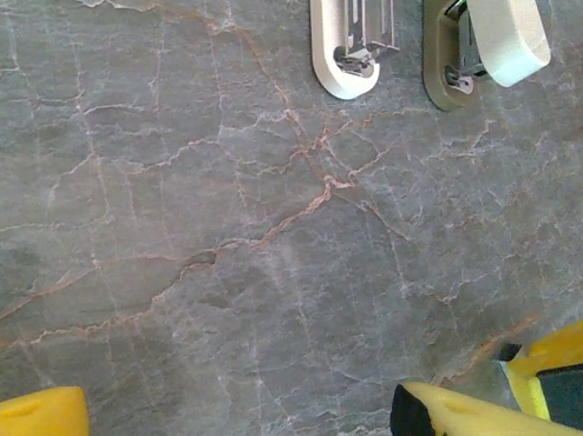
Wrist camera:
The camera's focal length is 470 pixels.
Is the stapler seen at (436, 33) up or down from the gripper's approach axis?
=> up
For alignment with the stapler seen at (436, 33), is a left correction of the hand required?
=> no
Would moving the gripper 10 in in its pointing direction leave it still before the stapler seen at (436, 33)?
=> no
